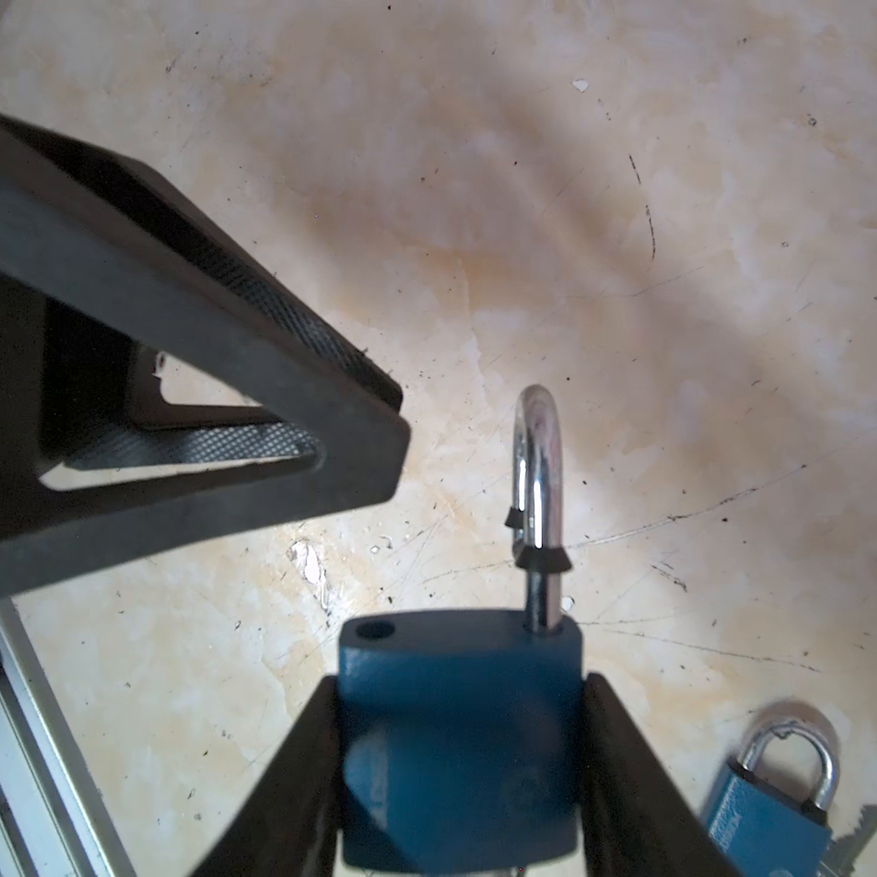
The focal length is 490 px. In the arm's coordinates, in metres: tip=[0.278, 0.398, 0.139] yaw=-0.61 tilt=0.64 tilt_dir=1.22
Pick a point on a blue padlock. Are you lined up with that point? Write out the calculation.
Blue padlock: pixel (461, 758)
Going straight down, the gripper lands at: (444, 709)
Error right in the image ≈ 0.005 m
Error up in the image ≈ -0.004 m
Image right, in the arm's axes = (cos(yaw), sin(yaw)) = (cos(-0.61), sin(-0.61)) = (0.820, -0.573)
Image up, in the arm's axes = (-sin(yaw), cos(yaw)) = (0.573, 0.820)
Move = error right × image right + error up × image up = 0.005 × (0.820, -0.573) + (-0.004) × (0.573, 0.820) = (0.002, -0.006) m
New position = tip + move = (0.278, 0.398) + (0.002, -0.006) = (0.280, 0.392) m
Distance to move = √(0.002² + (-0.006)²) = 0.006 m
Lined up (within 0.02 m)? 0.006 < 0.02, so yes
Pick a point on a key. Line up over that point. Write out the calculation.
Key: pixel (864, 834)
Going straight down, the gripper lands at: (444, 709)
Error right in the image ≈ 0.136 m
Error up in the image ≈ -0.079 m
Image right, in the arm's axes = (cos(yaw), sin(yaw)) = (cos(-0.61), sin(-0.61)) = (0.820, -0.573)
Image up, in the arm's axes = (-sin(yaw), cos(yaw)) = (0.573, 0.820)
Move = error right × image right + error up × image up = 0.136 × (0.820, -0.573) + (-0.079) × (0.573, 0.820) = (0.066, -0.143) m
New position = tip + move = (0.278, 0.398) + (0.066, -0.143) = (0.344, 0.255) m
Distance to move = √(0.066² + (-0.143)²) = 0.157 m
Lined up already (within 0.02 m)? 0.157 ≥ 0.02, so no
